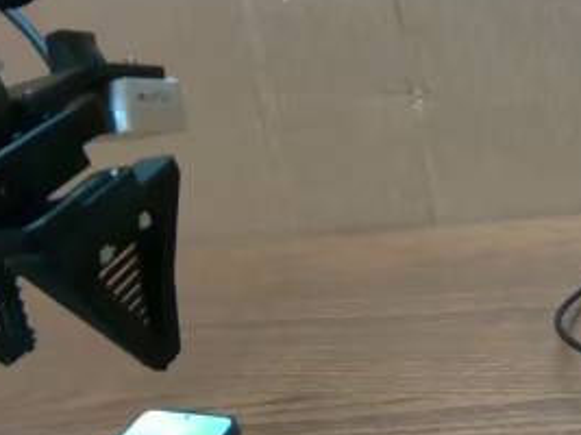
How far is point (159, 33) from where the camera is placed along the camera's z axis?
0.680 m

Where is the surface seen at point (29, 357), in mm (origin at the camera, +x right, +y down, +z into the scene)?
(-214, 117, 601)

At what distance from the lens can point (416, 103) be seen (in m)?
0.610

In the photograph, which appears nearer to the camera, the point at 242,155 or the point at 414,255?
the point at 414,255

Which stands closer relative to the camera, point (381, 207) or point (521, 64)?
point (521, 64)

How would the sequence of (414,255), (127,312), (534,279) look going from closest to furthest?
(127,312) → (534,279) → (414,255)

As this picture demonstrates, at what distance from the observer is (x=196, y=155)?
0.717m

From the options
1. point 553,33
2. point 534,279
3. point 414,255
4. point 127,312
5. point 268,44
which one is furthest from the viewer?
point 268,44

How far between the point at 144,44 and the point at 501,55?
1.090ft

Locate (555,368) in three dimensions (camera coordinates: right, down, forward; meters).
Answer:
(0.157, 0.089, 0.400)

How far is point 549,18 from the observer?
54.2 cm

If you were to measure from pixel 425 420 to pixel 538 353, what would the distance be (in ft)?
0.287

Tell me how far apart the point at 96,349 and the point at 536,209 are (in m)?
0.388

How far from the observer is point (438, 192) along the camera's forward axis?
0.632m

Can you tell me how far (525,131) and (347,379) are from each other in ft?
0.897

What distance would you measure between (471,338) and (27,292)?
482 millimetres

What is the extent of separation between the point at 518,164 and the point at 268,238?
0.259m

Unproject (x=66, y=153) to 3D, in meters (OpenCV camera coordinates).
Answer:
(-0.075, -0.021, 0.250)

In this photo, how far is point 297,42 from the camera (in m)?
0.631

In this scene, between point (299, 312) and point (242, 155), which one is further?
point (242, 155)

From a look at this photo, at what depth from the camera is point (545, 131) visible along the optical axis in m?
0.575

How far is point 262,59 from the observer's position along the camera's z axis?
65.1cm

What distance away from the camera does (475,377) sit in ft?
1.359
